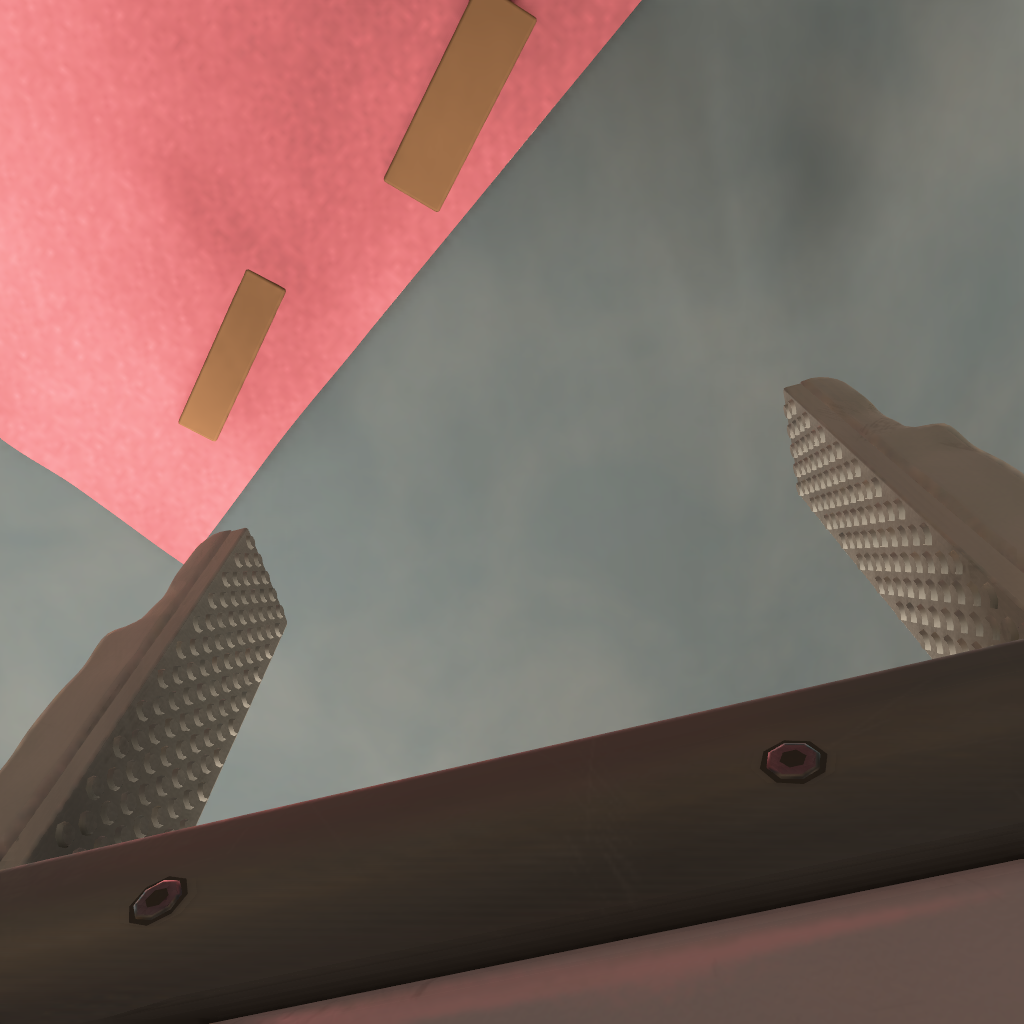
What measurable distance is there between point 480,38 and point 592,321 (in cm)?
6.5

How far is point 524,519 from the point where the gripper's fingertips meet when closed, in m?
0.050

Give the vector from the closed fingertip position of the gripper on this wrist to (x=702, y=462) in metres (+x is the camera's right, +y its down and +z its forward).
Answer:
(0.047, -0.012, 0.044)

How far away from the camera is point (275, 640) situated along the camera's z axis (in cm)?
18.6

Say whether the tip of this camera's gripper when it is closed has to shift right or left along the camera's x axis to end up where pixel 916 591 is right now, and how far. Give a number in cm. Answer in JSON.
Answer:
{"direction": "right", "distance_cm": 5.4}

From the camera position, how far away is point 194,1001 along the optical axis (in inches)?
2.40

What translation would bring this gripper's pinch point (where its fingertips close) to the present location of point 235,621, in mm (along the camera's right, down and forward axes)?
(-54, 21, -18)

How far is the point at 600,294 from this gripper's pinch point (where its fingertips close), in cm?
6.1

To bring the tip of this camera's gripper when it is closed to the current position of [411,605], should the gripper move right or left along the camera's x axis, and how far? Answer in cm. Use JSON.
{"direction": "left", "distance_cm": 3.0}

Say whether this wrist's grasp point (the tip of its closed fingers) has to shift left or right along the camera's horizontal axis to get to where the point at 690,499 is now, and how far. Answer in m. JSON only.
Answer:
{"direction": "right", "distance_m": 0.044}

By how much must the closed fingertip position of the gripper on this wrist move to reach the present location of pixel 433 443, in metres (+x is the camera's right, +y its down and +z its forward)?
(-0.022, -0.017, 0.042)

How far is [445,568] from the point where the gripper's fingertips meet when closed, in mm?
61

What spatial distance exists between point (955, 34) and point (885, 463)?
0.119 meters

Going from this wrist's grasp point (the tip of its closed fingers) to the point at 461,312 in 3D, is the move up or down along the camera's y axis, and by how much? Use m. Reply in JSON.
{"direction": "up", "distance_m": 0.047}

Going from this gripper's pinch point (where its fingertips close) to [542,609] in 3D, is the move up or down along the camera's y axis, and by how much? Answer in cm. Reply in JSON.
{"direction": "down", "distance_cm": 2.7}

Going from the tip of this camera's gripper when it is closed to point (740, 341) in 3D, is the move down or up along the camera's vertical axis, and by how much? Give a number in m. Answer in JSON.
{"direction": "up", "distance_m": 0.041}

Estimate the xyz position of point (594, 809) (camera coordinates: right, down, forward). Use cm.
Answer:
(0.6, 2.2, 6.7)

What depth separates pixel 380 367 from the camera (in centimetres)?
22.0

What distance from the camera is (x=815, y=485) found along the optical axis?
0.166 meters

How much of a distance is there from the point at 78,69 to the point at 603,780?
19.7 centimetres
